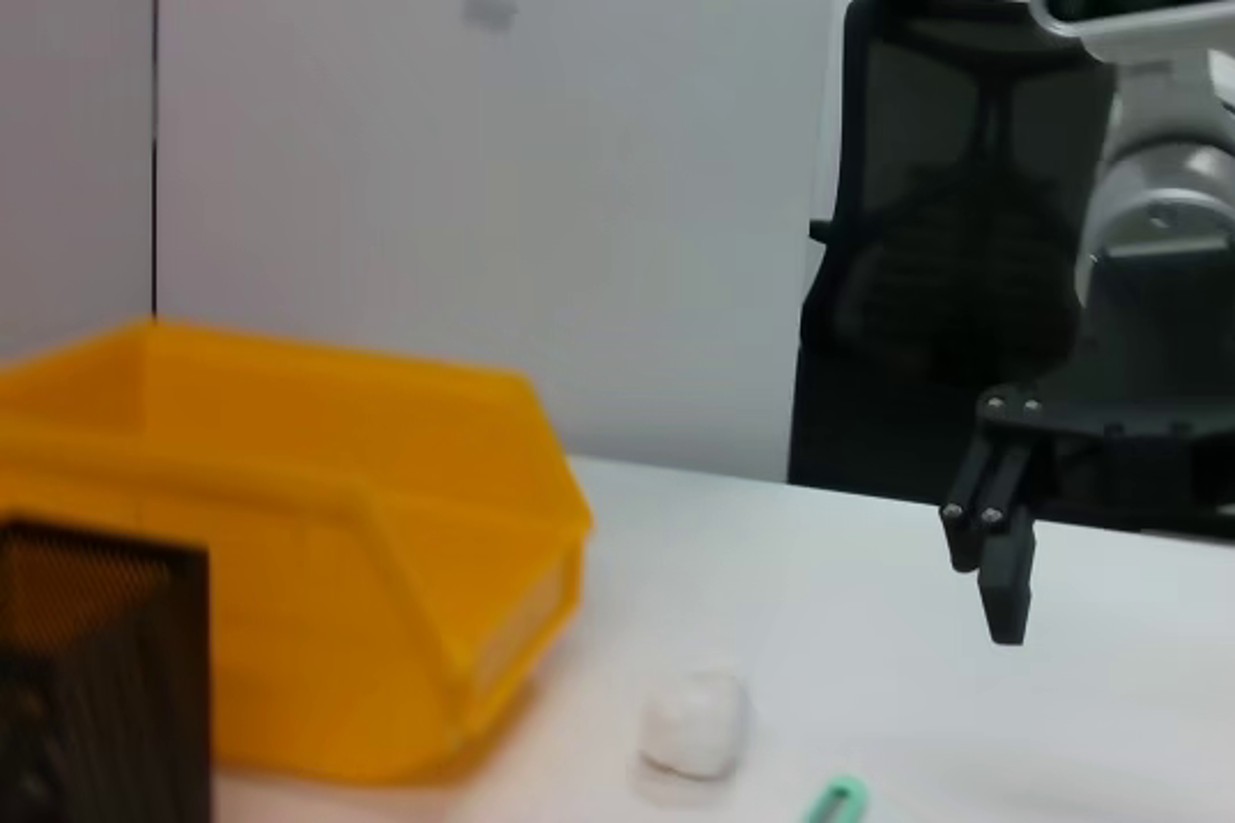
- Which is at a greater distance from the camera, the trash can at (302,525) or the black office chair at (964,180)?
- the black office chair
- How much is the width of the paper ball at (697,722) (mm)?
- 37 mm
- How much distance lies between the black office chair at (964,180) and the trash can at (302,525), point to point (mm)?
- 1784 mm
